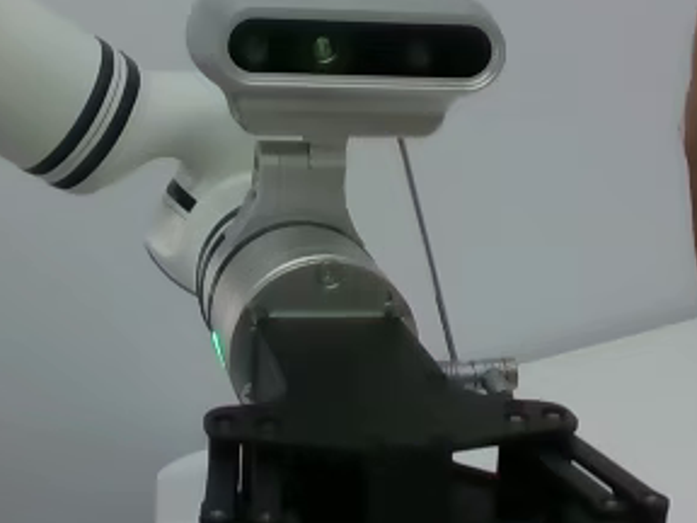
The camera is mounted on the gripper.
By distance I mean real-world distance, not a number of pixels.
- Give me the direct distance from the spot at (676, 407) to the spot at (42, 35).
- about 383 mm
- Give me the direct distance from the spot at (204, 131) to the spot at (598, 238).
- about 369 mm
- Give me the direct distance from the spot at (369, 30) to the spot at (538, 85).
- about 447 mm
- How far is the spot at (204, 131) from where the picture was taken?
- about 601 mm
- Depth-wise, how much farther is the spot at (148, 439) than the spot at (42, 35)?
- about 355 mm
